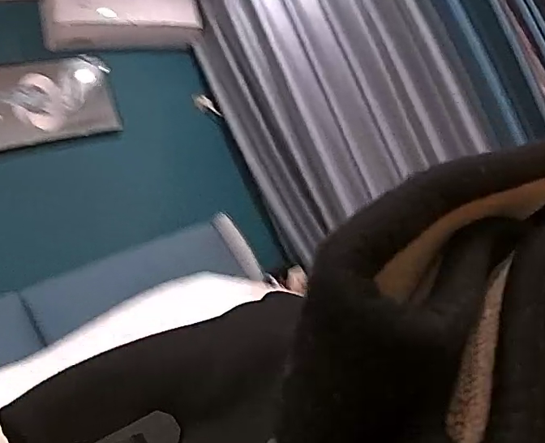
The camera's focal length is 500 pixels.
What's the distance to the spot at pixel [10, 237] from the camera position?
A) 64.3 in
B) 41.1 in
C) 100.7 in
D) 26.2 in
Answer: A
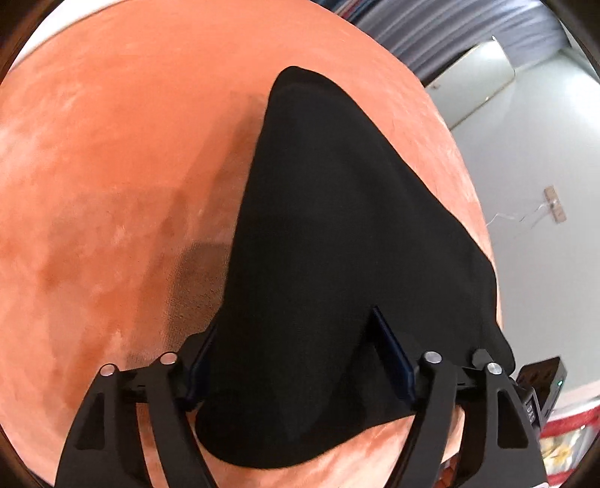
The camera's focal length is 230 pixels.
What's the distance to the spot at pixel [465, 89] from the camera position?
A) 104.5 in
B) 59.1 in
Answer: B
